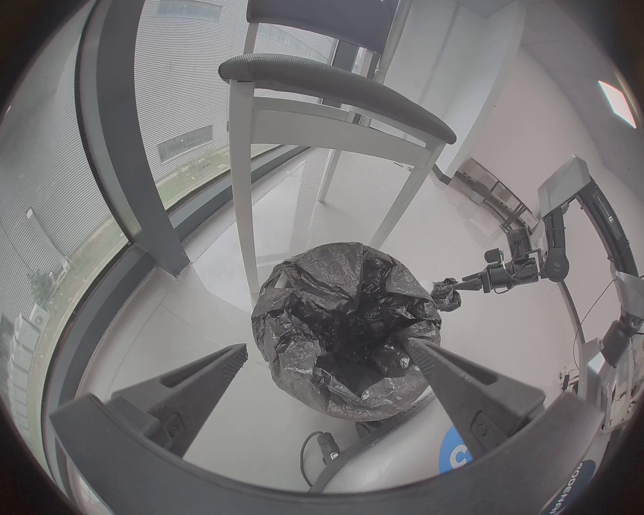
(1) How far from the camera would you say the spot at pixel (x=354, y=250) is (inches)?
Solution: Close to 10.4 in.
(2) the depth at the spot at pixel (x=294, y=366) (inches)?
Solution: Estimated at 5.5 in.
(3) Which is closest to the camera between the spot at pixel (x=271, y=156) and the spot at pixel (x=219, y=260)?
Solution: The spot at pixel (x=219, y=260) is nearer.
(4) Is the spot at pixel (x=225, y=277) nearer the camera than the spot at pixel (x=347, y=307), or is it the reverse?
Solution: The spot at pixel (x=347, y=307) is nearer.
